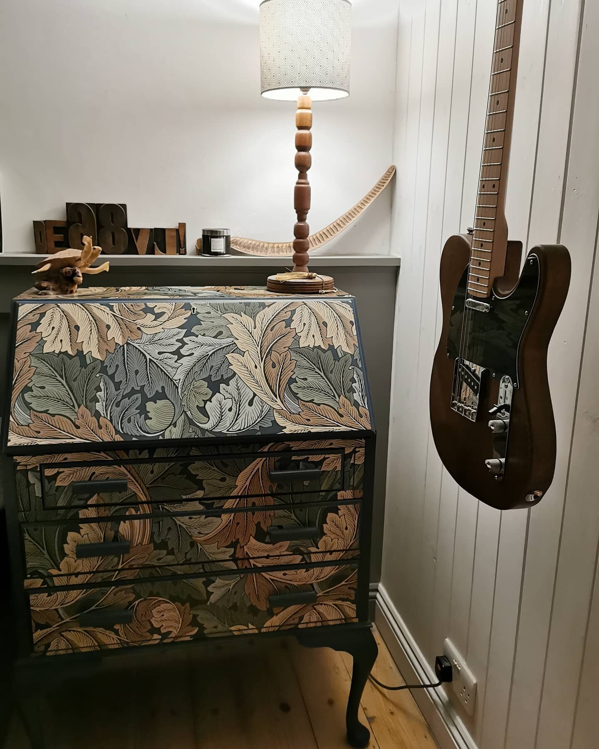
- depth at the carved wooden bird figurine (m): 1.85
- the wooden curved decorative object long side (m): 0.38
- the chrome control plate real-world length (m): 0.16
- the drop-front desk lid vs the wooden curved decorative object farther: wooden curved decorative object
- grip width for the chrome control plate (m): 0.03
- the carved wooden bird figurine longest visible dimension (m): 0.14
- larger physical object the drop-front desk lid or the guitar bridge: drop-front desk lid
